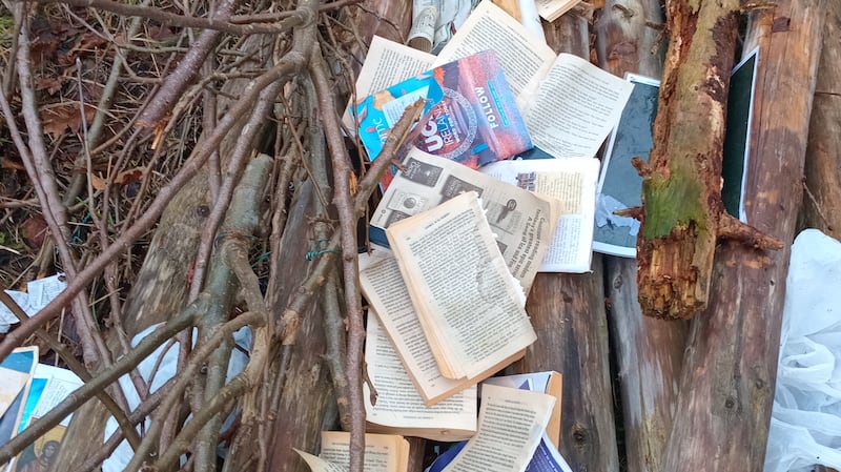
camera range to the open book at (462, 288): 91 centimetres
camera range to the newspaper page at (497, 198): 97 centimetres
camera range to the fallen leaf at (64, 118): 108 centimetres
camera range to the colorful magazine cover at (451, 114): 102 centimetres
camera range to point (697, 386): 82 centimetres
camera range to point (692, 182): 85 centimetres
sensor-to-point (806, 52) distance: 96 centimetres
